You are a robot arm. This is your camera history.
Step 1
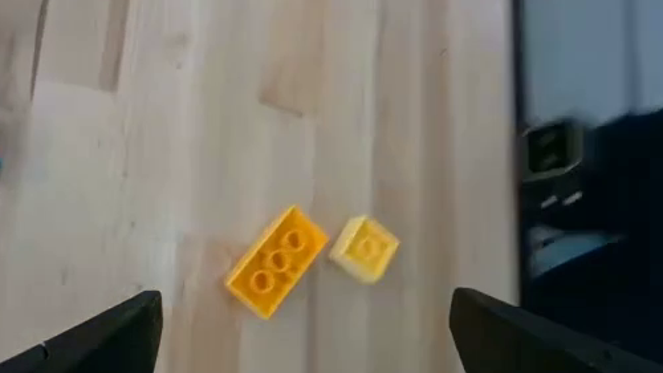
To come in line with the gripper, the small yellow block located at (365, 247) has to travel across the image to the left.
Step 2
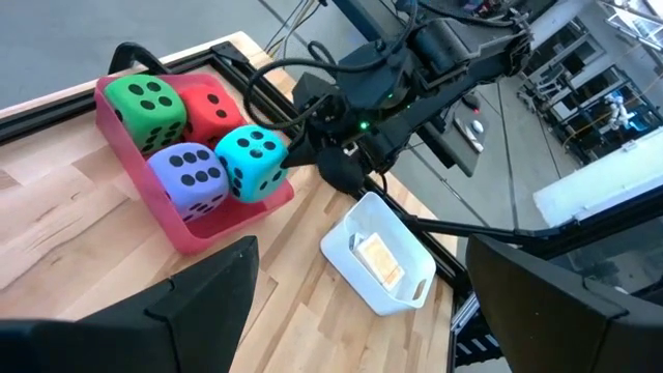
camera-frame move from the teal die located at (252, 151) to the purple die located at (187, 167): 7.3 centimeters left, 2.4 centimeters down and 2.9 centimeters back
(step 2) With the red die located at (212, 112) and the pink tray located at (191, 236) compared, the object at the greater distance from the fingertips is the red die.
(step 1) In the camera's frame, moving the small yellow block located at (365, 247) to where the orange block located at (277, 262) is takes 5.8 centimeters left, 0.8 centimeters down and 2.3 centimeters back.
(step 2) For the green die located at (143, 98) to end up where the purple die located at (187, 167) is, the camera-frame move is 6.4 centimeters right, 8.9 centimeters down and 1.3 centimeters back.
